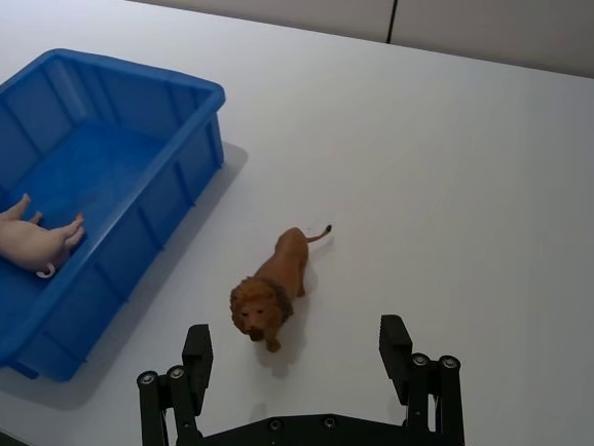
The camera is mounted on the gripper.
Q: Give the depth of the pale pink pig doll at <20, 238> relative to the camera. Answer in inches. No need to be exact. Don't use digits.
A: Eleven inches.
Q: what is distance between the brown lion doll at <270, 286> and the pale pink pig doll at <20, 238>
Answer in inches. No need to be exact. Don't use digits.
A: Eight inches.
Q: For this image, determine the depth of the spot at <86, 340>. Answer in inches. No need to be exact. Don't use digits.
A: Ten inches.
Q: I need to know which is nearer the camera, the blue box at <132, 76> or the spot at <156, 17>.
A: The blue box at <132, 76>.
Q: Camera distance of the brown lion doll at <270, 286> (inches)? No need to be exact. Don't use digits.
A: Nine inches.
